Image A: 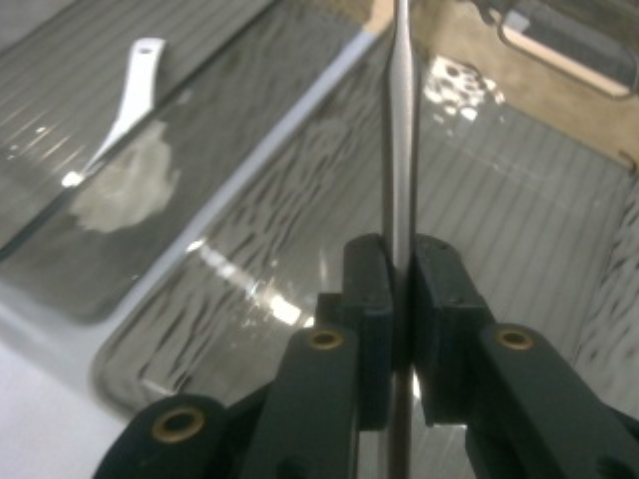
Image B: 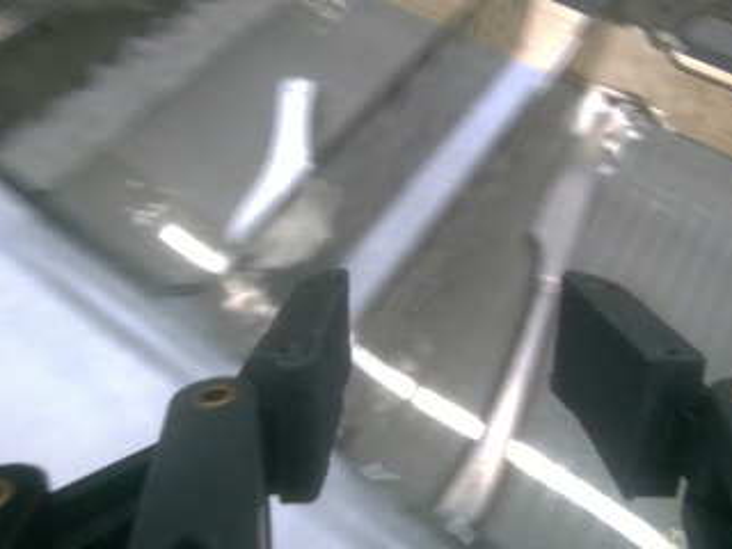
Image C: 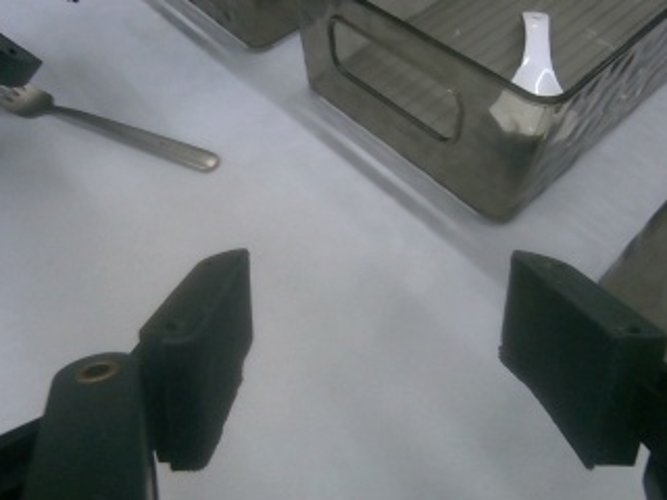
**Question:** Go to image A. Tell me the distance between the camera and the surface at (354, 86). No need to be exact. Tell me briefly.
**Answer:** 7 inches from the camera.

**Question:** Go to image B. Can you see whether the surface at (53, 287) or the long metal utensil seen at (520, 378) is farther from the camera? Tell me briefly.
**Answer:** The surface at (53, 287) is more distant.

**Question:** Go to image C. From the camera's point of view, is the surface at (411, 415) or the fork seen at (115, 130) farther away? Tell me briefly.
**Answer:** The fork seen at (115, 130) is deeper.

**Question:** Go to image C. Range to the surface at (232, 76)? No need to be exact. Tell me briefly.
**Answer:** Depth: 12 inches.

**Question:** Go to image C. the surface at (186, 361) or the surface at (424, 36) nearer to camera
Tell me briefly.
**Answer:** The surface at (186, 361) is closest.

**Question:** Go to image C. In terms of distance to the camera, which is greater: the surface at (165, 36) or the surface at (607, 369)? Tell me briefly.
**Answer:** The surface at (165, 36), it's more distant.

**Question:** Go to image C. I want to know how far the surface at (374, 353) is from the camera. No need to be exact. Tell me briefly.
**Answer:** 8 inches from the camera.

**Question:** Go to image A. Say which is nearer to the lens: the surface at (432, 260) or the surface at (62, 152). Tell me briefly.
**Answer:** Should be the surface at (432, 260).

